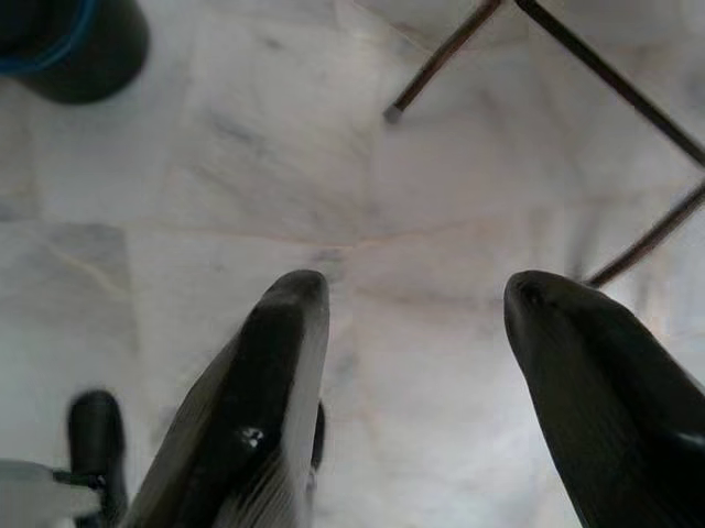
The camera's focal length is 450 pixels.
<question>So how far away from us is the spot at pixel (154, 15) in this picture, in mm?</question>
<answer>That's 794 mm.</answer>
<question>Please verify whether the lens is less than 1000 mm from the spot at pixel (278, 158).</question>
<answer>Yes</answer>
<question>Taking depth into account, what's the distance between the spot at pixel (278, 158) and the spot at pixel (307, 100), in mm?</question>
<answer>About 111 mm.</answer>
